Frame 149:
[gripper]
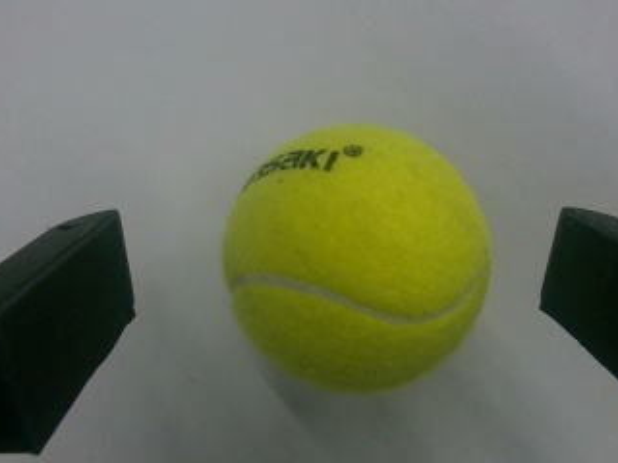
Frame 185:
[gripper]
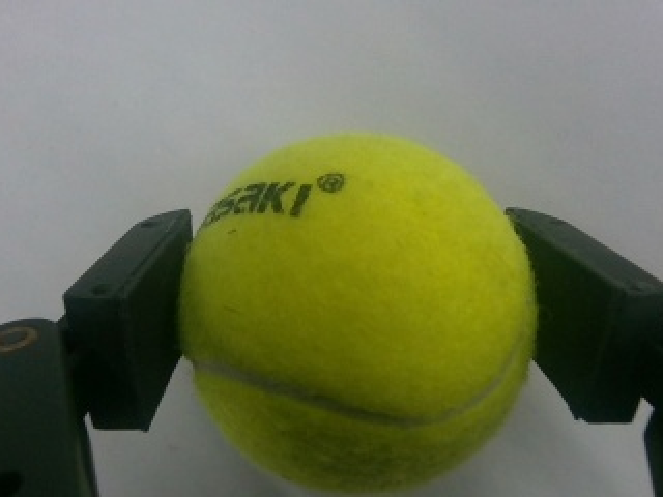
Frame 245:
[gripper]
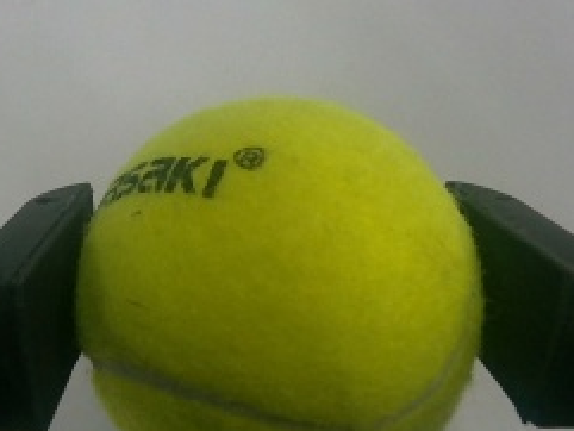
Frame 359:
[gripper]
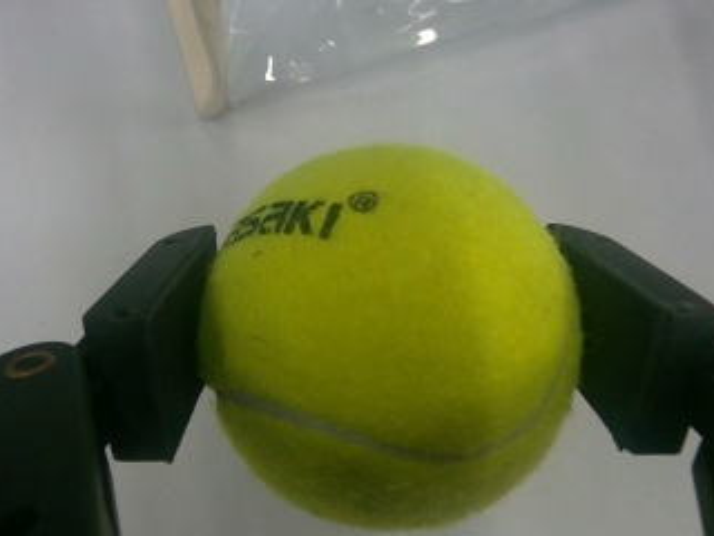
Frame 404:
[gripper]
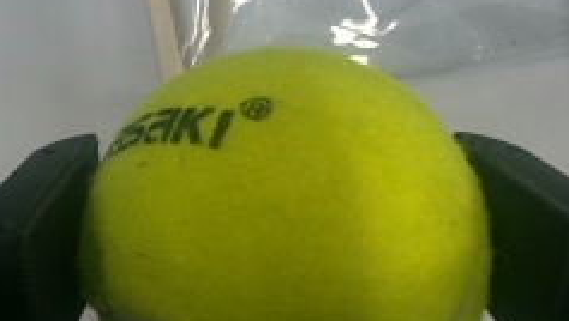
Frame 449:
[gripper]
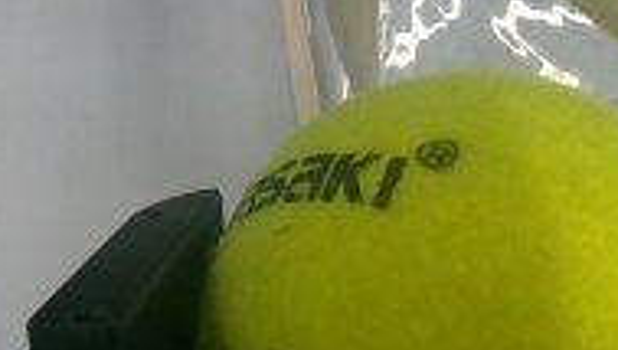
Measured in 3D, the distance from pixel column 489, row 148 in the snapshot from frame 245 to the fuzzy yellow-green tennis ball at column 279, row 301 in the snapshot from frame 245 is 12 cm.
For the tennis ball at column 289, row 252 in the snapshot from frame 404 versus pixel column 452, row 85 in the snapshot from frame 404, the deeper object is pixel column 452, row 85 in the snapshot from frame 404.
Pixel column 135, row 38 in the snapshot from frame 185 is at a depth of 13 cm.
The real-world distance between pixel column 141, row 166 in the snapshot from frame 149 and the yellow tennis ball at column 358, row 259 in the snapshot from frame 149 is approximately 10 cm.
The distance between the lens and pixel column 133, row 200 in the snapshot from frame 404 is 8 cm.
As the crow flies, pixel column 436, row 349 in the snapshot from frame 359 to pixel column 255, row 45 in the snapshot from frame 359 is 17 cm.
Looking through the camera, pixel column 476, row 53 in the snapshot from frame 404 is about 25 cm away.
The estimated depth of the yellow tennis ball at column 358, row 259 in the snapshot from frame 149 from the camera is 8 cm.
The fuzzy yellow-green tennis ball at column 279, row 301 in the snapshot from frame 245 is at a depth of 7 cm.
